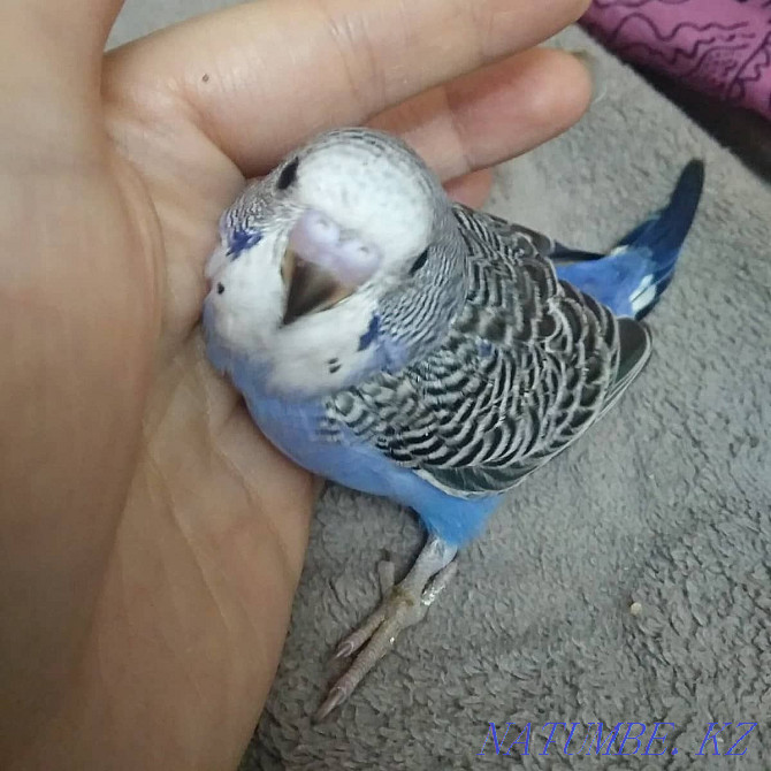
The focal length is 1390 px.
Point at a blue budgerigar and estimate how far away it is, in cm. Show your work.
Pixel: (420, 341)
Opposite edges: (208, 272), (613, 401)
Size in the image = √((613 - 208)² + (401 - 272)²) = 425 px
Real size ≈ 7.0 cm
Depth = focal length · real size / size in the image = 1390 · 7.0 / 425 = 22.9 cm
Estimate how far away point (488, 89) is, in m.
0.268
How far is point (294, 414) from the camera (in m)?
0.226
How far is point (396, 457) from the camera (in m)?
0.234
